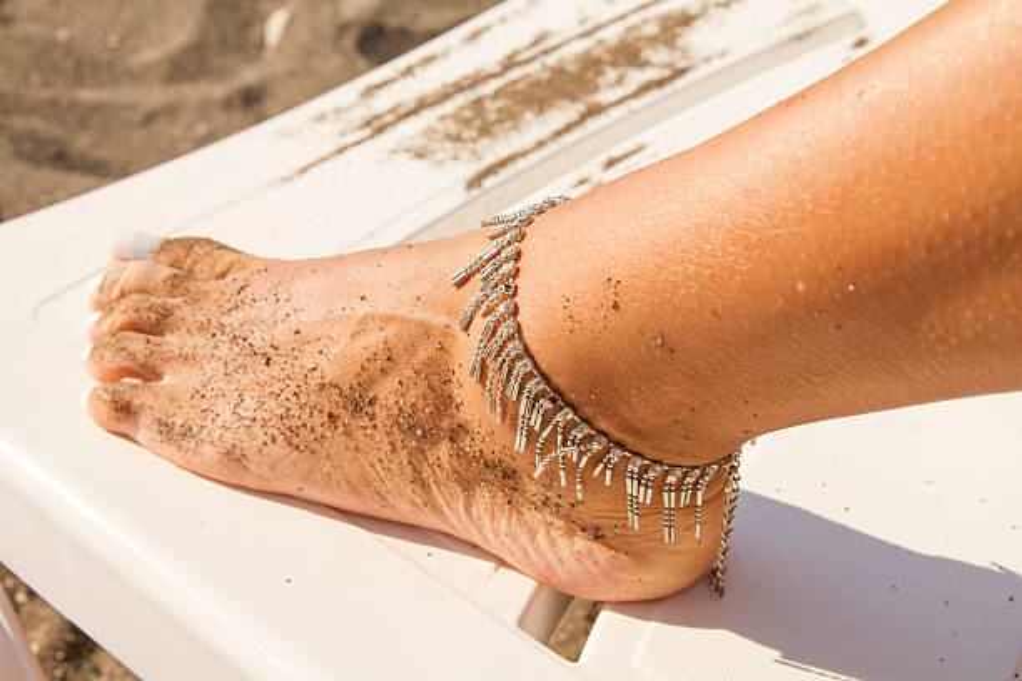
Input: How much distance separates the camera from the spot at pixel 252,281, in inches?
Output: 21.4
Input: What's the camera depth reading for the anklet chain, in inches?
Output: 17.8
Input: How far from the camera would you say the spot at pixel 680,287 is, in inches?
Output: 16.3
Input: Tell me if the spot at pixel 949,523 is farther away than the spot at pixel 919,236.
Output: yes
